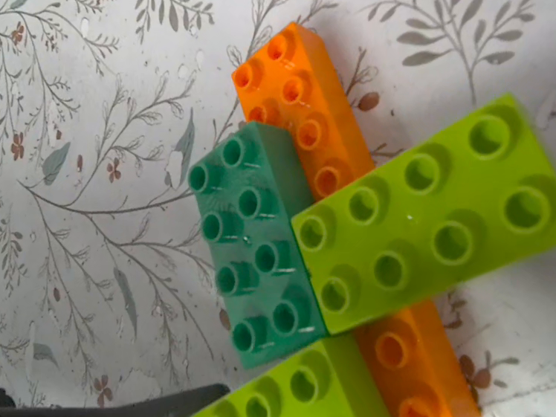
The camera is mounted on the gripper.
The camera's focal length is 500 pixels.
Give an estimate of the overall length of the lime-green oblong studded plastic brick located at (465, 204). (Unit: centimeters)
6.1
